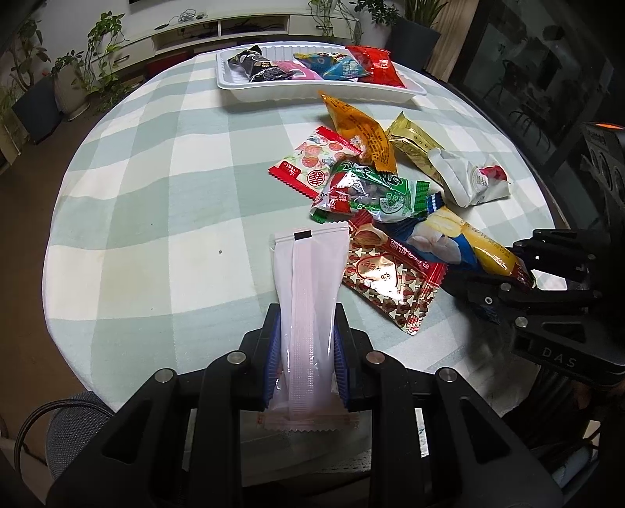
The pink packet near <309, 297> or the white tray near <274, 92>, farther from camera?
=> The white tray
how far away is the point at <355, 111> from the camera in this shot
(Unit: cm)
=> 21.1 cm
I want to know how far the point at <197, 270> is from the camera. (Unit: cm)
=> 15.0 cm
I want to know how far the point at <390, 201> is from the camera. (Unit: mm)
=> 166 mm
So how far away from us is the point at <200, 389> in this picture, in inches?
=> 2.4 in
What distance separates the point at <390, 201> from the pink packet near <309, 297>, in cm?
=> 10.1 cm
